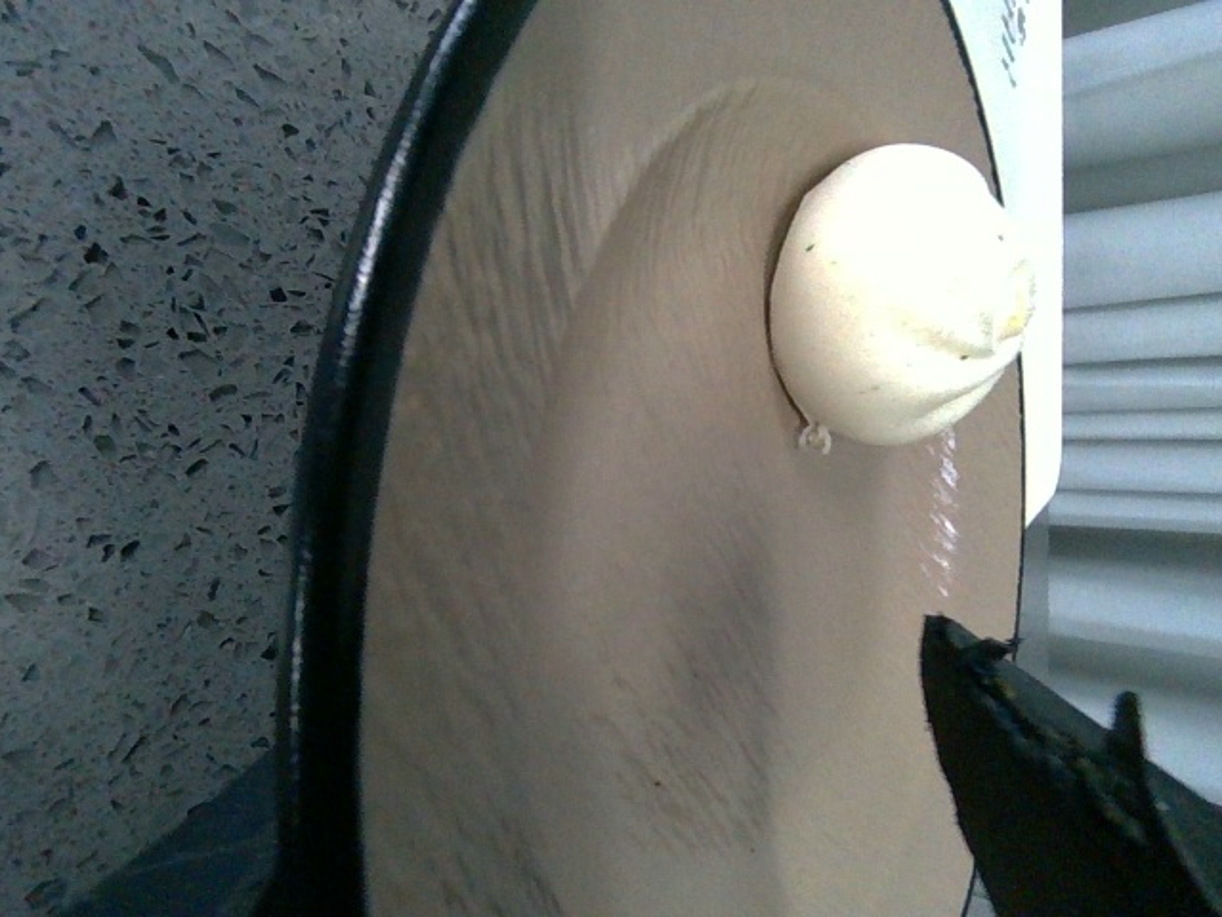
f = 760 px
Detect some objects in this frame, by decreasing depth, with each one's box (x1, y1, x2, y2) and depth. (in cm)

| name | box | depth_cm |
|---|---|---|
| white curtain | [1046, 0, 1222, 802] | 50.4 |
| cream-colored bun | [769, 145, 1033, 445] | 12.8 |

